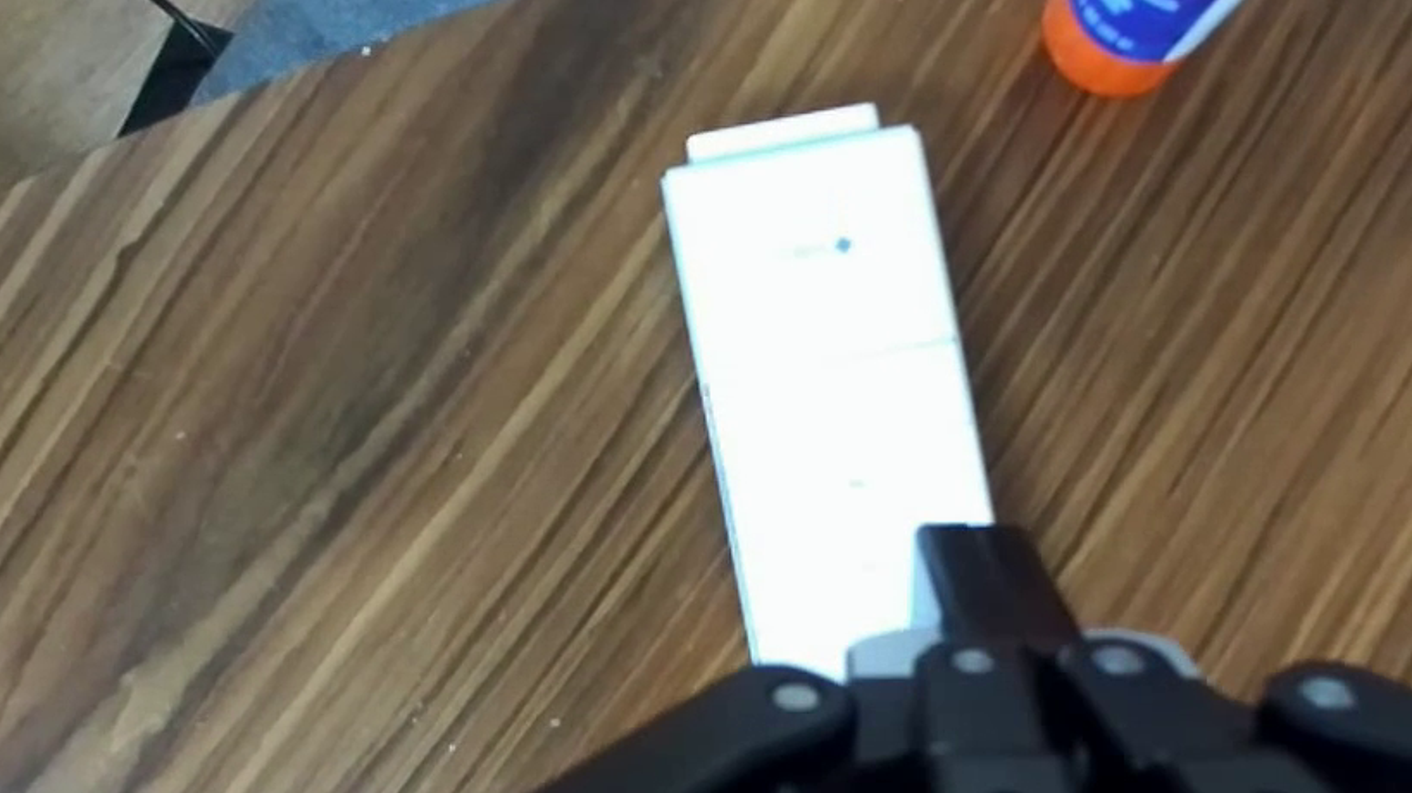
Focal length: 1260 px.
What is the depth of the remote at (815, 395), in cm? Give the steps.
Physical size ~ 4.4 cm
Opposite edges: (706, 417), (965, 367)
Size in the image = sqrt((965 - 706)**2 + (417 - 367)**2) = 264 px
Distance from the camera = focal length * physical size / size in the image = 1260 * 4.4 / 264 = 21.0 cm
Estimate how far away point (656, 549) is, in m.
0.224
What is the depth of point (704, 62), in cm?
22.8
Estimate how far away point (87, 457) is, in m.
0.223
